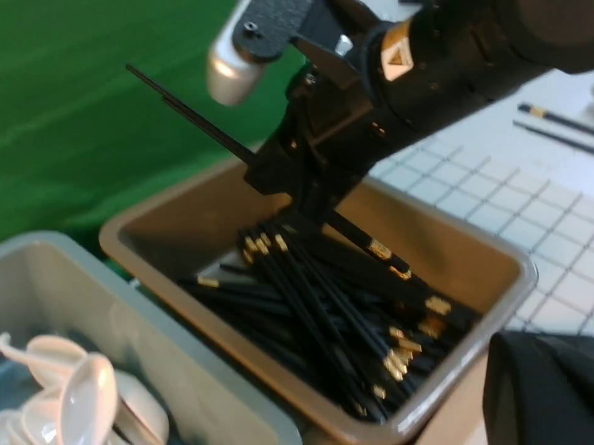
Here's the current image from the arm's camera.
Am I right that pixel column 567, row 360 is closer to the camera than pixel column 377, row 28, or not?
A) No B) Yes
B
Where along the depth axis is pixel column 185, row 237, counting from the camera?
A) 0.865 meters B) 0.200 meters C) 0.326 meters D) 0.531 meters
D
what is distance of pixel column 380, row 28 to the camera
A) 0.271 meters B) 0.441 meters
A
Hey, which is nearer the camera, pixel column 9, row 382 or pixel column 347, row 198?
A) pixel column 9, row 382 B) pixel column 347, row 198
A
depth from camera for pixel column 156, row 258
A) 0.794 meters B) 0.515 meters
B
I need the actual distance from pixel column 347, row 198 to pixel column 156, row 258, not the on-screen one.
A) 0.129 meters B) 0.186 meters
B
